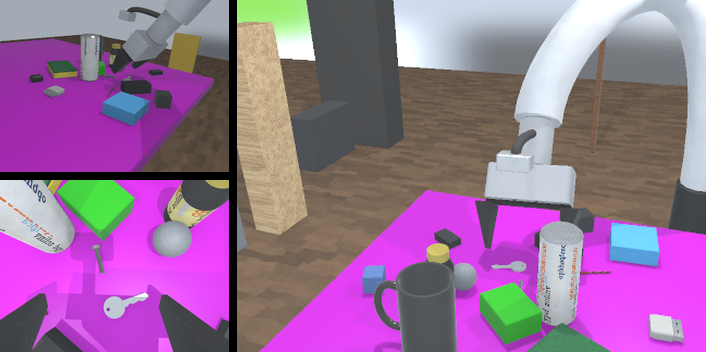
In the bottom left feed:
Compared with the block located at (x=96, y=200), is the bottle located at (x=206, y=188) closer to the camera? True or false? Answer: True.
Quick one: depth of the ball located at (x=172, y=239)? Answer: It's roughly 0.142 metres from the lens.
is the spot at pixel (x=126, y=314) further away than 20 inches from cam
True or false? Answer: False.
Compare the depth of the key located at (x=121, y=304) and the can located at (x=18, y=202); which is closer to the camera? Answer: The nearer one is the can.
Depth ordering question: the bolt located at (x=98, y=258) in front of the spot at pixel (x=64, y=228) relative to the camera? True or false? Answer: False.
